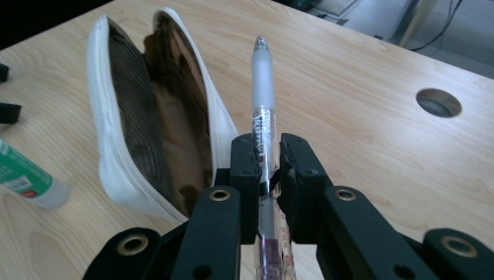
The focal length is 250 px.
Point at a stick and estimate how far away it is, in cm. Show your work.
Pixel: (26, 177)
Endpoints: (17, 192), (36, 165)
Apparent size = sqrt((36 - 17)**2 + (192 - 165)**2) = 33 px
Actual size ~ 2.5 cm
Depth = focal length * actual size / apparent size = 250 * 2.5 / 33 = 18.9 cm
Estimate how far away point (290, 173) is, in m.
0.082
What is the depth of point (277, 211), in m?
0.088
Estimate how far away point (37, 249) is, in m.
0.216
